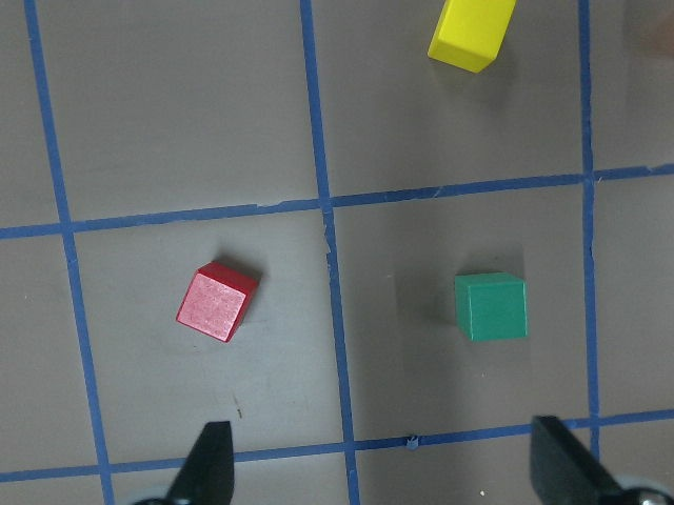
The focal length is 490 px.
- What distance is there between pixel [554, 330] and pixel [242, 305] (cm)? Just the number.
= 29
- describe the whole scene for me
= A gray surface is divided into a grid by blue lines, with a red block in a cell on the left, a green one in a cell on the right and a yellow one at the top edge. Two dark, blurry gripper fingers poke in from the bottom, and they aren't holding anything in view.
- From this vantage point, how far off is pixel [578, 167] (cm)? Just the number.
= 45
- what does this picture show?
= A top-down view of a few colored blocks on a gray surface marked with a grid of blue lines, with dark gripper fingers at the bottom edge.
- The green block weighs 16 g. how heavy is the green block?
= The green block weighs 16 g.
